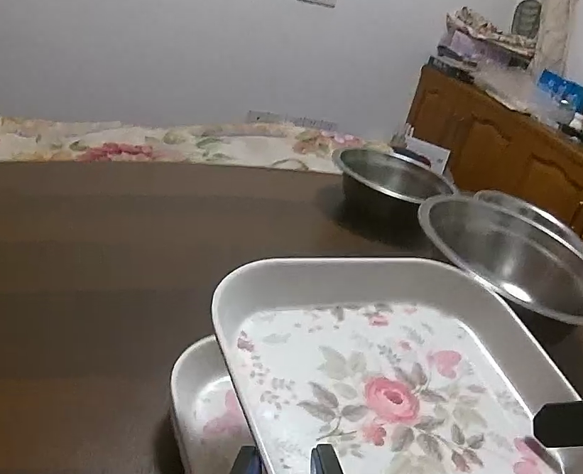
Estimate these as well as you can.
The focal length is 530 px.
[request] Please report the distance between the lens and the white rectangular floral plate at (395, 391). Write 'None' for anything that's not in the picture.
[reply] Approximately 0.20 meters
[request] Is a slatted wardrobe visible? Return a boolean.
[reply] False
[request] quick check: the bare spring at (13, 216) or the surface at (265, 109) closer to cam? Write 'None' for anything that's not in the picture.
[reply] None
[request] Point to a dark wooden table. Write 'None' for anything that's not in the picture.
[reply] (18, 298)
